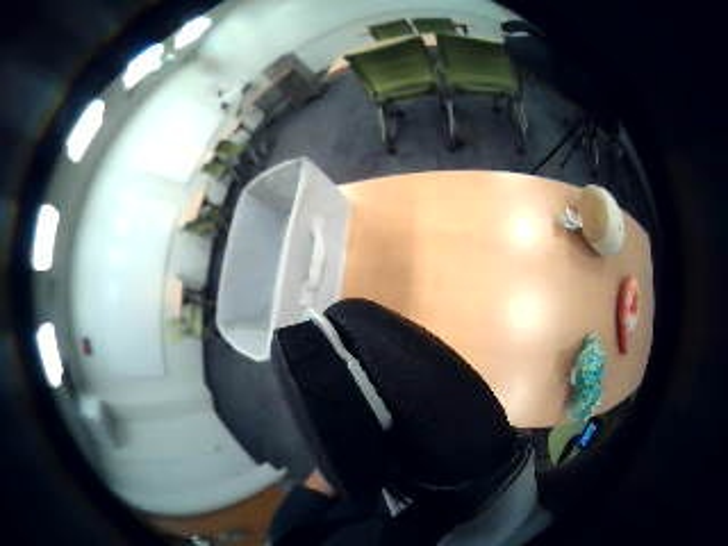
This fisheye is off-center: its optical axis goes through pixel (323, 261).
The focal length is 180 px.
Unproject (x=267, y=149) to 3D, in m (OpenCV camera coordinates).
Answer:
(-0.919, -1.848, 2.507)

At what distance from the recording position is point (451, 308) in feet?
0.82

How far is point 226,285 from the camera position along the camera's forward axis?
38.3 centimetres

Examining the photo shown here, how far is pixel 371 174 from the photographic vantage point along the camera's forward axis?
132.0 centimetres

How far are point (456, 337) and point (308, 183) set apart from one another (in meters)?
0.36

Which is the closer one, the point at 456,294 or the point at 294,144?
the point at 456,294

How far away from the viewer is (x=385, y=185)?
1.203 ft

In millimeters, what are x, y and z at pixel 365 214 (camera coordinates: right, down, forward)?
(93, -104, 380)

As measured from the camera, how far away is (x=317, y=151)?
1.79 meters

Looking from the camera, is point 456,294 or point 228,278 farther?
point 228,278

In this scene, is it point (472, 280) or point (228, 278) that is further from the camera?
point (228, 278)

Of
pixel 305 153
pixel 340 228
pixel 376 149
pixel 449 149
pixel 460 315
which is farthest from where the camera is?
pixel 305 153

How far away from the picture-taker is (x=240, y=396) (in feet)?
5.11

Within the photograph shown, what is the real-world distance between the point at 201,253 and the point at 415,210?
2.99 meters

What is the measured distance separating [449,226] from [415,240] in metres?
0.07

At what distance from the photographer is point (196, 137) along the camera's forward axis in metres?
2.23

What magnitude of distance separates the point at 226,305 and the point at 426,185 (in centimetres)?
51.9

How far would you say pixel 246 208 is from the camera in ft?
1.39

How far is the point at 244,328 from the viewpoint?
38.8cm

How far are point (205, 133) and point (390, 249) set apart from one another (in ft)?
12.50

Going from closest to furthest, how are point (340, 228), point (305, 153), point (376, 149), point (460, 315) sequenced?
1. point (460, 315)
2. point (340, 228)
3. point (376, 149)
4. point (305, 153)

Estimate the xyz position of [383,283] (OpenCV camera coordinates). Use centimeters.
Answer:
(11.5, 4.2, 32.8)

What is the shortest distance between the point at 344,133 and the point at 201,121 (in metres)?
2.80
